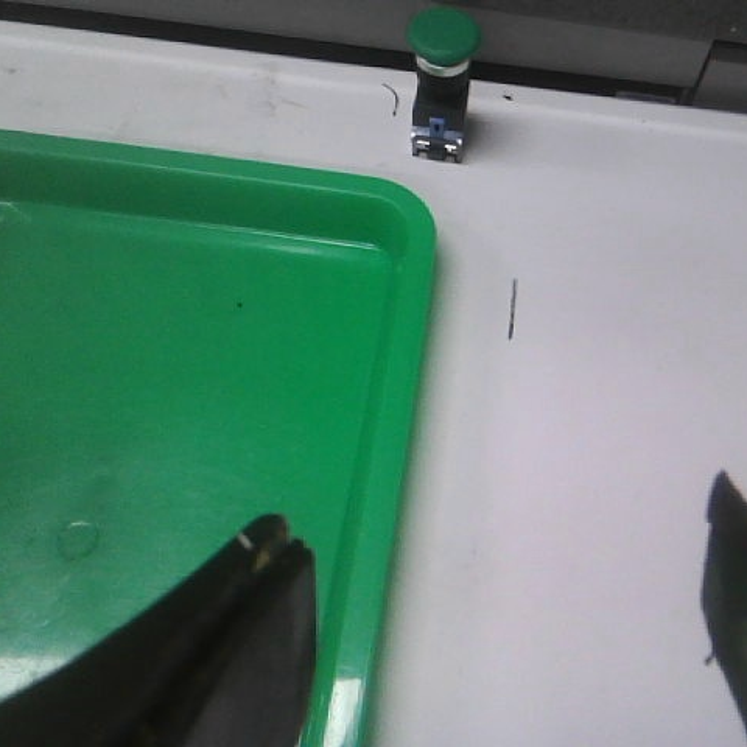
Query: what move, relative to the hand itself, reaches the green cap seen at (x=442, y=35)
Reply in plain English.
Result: Should be 2.9 centimeters left, 8.6 centimeters up and 32.3 centimeters forward.
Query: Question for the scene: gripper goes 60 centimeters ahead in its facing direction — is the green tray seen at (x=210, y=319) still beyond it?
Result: no
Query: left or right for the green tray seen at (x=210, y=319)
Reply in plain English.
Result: I'm going with left.
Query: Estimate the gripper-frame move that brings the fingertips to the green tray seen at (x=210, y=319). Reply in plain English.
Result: The TCP reaches the green tray seen at (x=210, y=319) after a tool-frame translation of 14.2 centimeters left, 4.6 centimeters down and 26.2 centimeters forward.
